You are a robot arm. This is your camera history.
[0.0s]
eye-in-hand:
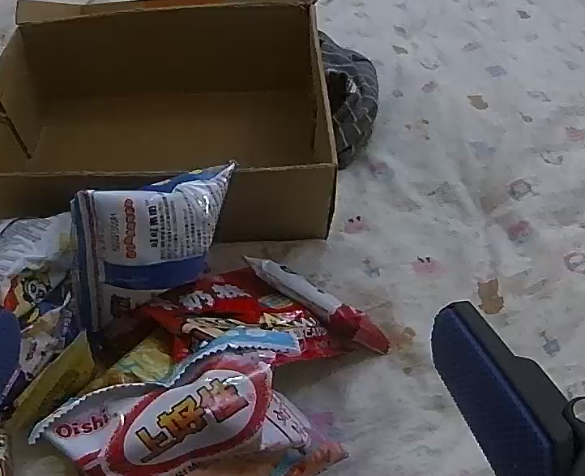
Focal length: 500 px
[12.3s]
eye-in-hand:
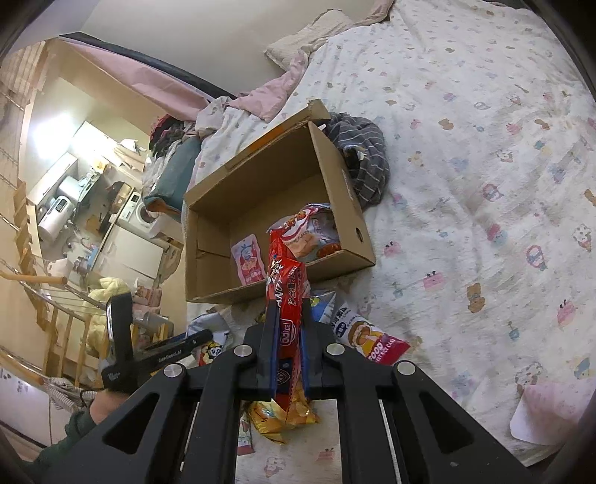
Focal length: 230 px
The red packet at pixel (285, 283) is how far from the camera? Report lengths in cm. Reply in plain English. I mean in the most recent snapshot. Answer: Seen from the camera, the red packet at pixel (285, 283) lies at a depth of 11.0 cm.
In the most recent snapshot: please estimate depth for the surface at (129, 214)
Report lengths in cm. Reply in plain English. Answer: By my estimate, the surface at (129, 214) is 236.8 cm from the camera.
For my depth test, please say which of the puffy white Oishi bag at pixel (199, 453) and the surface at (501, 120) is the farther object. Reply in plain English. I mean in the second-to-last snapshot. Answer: When the puffy white Oishi bag at pixel (199, 453) and the surface at (501, 120) are compared by camera distance, the farther is the surface at (501, 120).
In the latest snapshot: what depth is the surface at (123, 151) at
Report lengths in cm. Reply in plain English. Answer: The surface at (123, 151) appears at a camera distance of 232.1 cm.
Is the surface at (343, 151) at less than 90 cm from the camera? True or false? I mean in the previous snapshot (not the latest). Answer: true
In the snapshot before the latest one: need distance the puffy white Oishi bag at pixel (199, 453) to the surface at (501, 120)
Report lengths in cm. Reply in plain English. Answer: In the real scene, the puffy white Oishi bag at pixel (199, 453) and the surface at (501, 120) are separated by 42.0 cm, point to point.
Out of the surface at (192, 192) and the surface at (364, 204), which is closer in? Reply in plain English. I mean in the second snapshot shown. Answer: Looking at the surface at (192, 192) and the surface at (364, 204), what sits nearer the lens is the surface at (364, 204).
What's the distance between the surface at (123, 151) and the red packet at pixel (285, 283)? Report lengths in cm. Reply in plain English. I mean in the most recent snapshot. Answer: The distance of the surface at (123, 151) from the red packet at pixel (285, 283) is about 341.0 cm.
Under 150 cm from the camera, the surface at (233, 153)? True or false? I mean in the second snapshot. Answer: true
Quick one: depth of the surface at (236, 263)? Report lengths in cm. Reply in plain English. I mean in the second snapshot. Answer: The range from the camera to the surface at (236, 263) is 43.9 cm.
